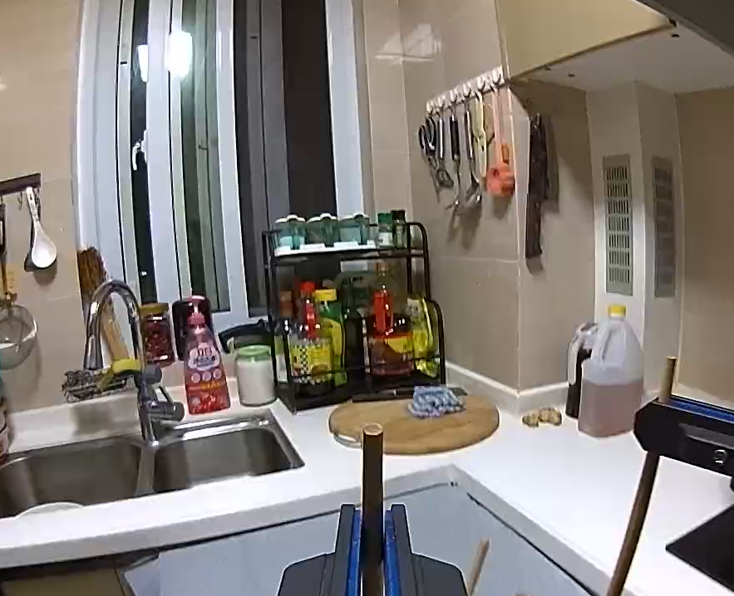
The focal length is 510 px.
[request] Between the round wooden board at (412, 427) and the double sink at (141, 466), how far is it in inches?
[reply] ~22.1 inches
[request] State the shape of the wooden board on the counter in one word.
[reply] Round
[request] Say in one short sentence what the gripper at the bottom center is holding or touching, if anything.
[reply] The gripper is holding a thin brown stick.
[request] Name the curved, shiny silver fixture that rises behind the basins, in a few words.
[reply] a kitchen faucet
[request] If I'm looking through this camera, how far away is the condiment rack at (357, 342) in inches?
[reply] ~49.9 inches
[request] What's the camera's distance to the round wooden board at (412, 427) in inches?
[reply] ~37.9 inches
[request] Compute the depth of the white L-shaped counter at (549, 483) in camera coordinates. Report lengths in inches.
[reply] ~28.6 inches
